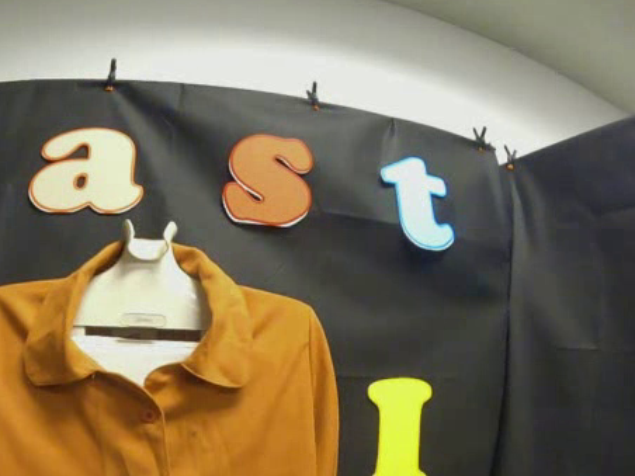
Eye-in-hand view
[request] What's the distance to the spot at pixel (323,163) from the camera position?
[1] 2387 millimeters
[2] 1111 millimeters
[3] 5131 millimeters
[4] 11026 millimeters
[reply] [2] 1111 millimeters
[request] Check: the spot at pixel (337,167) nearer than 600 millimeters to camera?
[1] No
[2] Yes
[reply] [1] No
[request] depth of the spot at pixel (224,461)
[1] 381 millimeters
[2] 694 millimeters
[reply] [1] 381 millimeters
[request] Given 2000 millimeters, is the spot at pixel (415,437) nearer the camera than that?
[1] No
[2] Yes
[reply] [2] Yes
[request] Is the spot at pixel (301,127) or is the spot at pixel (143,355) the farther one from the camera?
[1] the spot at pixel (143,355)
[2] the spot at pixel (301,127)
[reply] [2] the spot at pixel (301,127)
